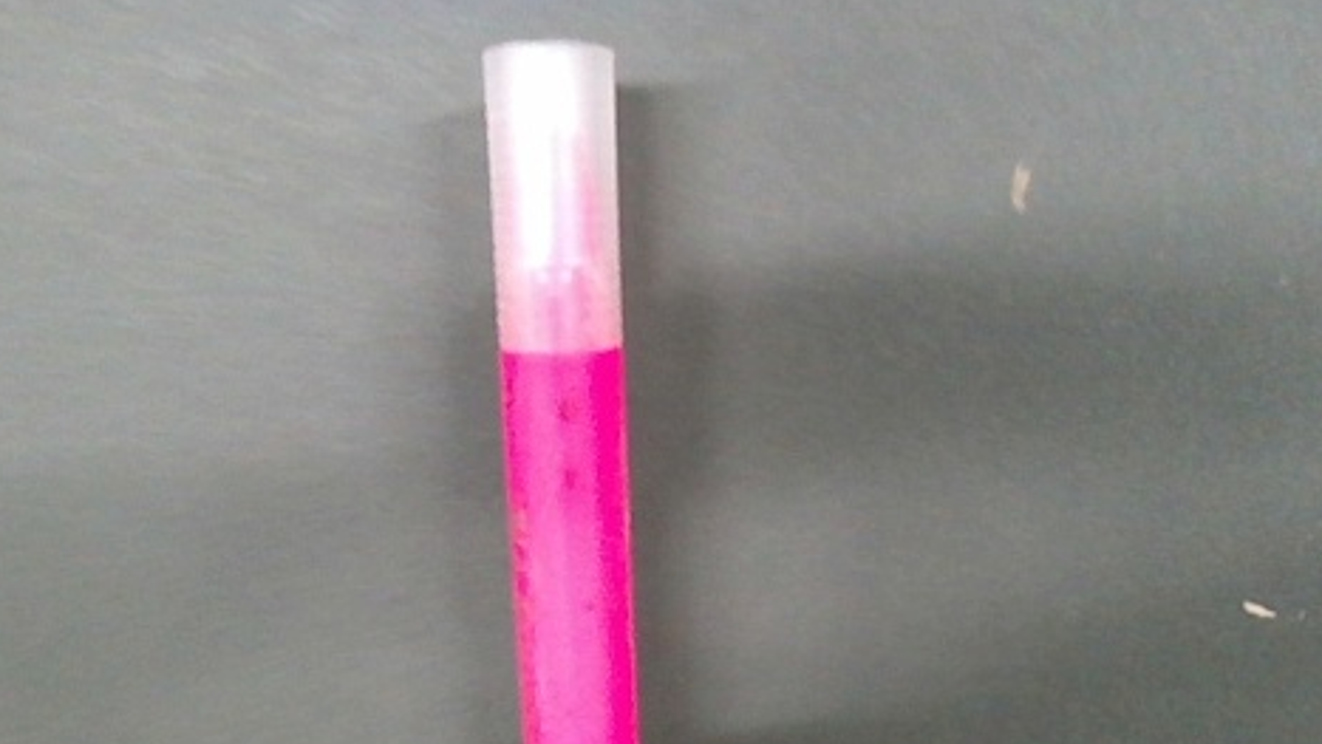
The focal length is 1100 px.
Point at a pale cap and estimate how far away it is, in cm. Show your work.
Pixel: (556, 199)
Opposite edges: (548, 42), (557, 350)
Apparent size = sqrt((557 - 548)^2 + (350 - 42)^2) = 308 px
Actual size: about 3.4 cm
Depth = focal length * actual size / apparent size = 1100 * 3.4 / 308 = 12.1 cm
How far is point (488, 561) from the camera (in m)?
0.17
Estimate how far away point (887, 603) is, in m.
0.17
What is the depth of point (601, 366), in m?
0.13
